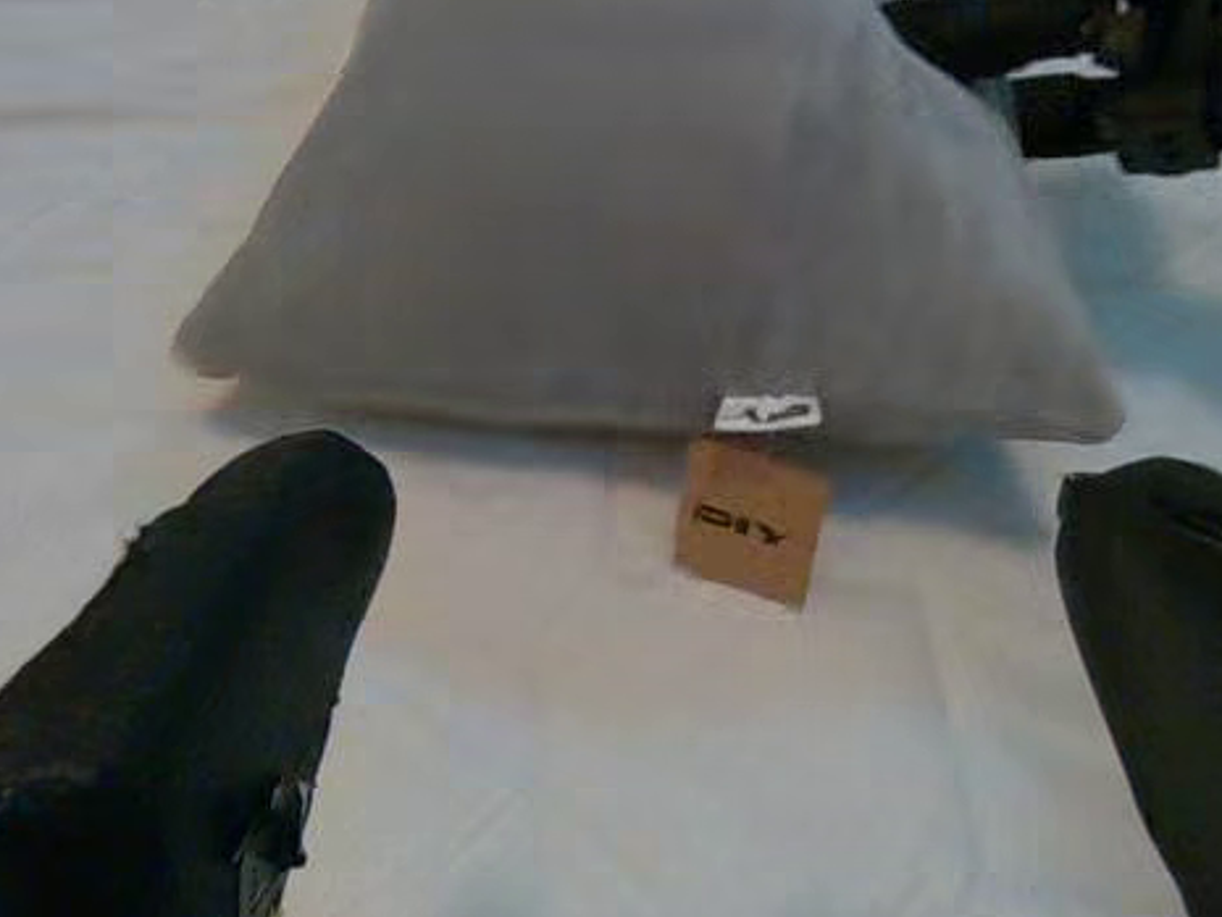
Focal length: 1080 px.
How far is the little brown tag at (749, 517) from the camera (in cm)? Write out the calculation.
Real size ≈ 4.1 cm
Edge pixels: (682, 504), (819, 532)
Apparent size = √((819 − 682)² + (532 − 504)²) = 140 px
Distance from the camera = focal length × real size / apparent size = 1080 × 4.1 / 140 = 31.6 cm
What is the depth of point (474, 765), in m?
0.284
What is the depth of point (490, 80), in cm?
29.7
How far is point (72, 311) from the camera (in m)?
0.399
